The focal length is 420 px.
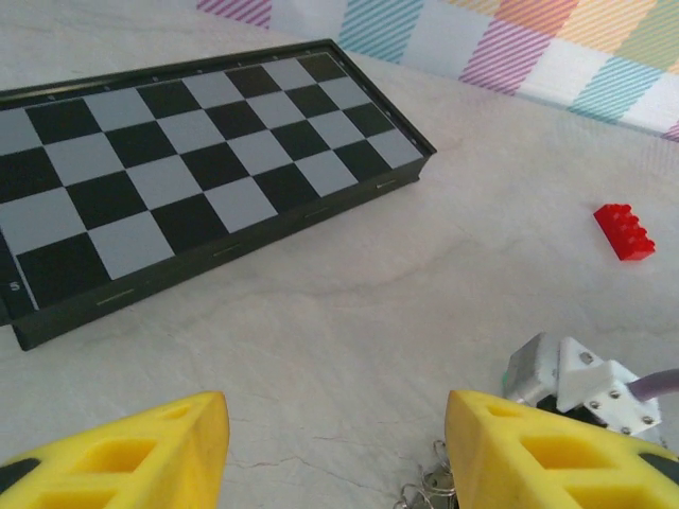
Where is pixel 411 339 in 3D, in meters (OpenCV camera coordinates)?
(0.061, 0.066, 0.329)

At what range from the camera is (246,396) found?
0.901 ft

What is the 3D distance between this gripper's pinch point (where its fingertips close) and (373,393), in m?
0.217

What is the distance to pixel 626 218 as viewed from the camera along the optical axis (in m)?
0.452

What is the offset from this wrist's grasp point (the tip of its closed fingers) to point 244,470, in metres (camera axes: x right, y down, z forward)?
(-0.055, 0.095, 0.159)

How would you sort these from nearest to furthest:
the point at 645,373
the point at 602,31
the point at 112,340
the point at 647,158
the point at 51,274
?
the point at 51,274, the point at 112,340, the point at 645,373, the point at 602,31, the point at 647,158

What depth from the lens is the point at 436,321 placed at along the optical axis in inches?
13.55

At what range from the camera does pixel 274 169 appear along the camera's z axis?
332 millimetres

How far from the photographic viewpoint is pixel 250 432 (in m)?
0.263

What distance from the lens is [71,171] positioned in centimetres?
28.3

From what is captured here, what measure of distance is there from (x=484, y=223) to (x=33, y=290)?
1.239 feet

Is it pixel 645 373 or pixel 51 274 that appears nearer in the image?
pixel 51 274

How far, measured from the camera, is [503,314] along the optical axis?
14.40 inches

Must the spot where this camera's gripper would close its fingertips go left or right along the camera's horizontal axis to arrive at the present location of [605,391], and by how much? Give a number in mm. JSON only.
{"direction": "right", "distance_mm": 106}

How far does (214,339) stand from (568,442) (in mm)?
252

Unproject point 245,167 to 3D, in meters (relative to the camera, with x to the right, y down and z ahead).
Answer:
(-0.069, -0.069, 0.325)

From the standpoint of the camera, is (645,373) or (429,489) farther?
(645,373)

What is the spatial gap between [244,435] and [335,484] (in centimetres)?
6.5

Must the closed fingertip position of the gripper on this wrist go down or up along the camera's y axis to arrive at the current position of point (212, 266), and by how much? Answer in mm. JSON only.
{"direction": "up", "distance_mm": 27}

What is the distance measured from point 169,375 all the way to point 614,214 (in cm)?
47.6

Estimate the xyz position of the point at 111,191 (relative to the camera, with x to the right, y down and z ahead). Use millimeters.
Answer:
(-152, -44, 283)

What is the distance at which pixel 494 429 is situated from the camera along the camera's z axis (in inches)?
2.78

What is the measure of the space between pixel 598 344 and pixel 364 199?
25.1 centimetres

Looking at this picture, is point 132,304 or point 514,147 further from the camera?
point 514,147

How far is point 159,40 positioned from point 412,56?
31.0cm

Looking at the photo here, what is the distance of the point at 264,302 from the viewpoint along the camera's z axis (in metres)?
0.313

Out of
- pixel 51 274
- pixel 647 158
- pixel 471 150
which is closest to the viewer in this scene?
pixel 51 274
